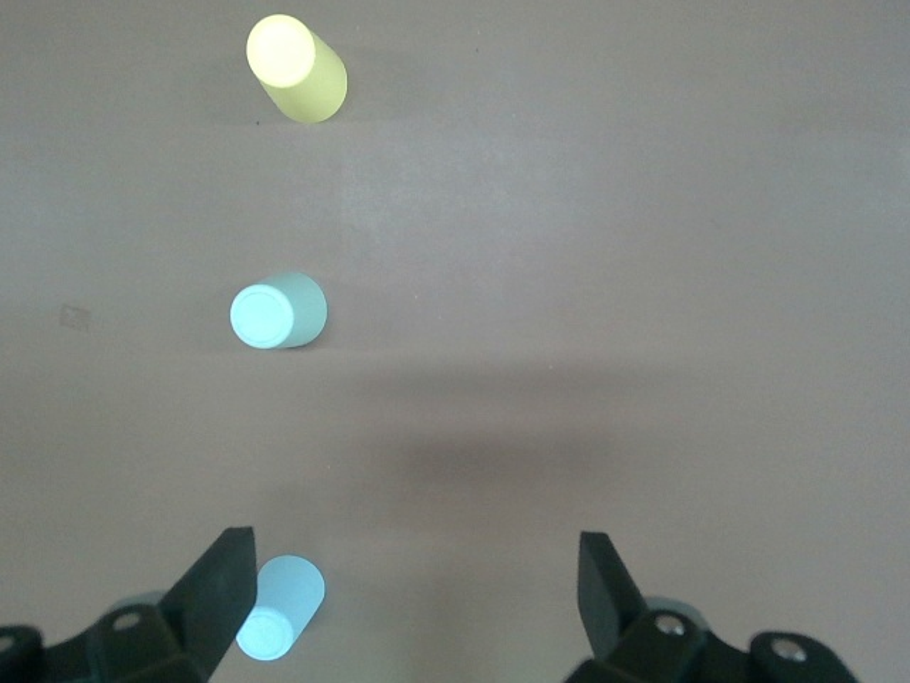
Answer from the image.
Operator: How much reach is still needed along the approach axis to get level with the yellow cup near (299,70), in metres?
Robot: about 0.318 metres
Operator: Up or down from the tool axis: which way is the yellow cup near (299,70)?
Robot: up
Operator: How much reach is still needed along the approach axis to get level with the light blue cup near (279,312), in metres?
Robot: about 0.323 metres
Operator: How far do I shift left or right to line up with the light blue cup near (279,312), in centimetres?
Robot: left: 14.2 centimetres
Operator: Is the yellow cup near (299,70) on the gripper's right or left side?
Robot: left
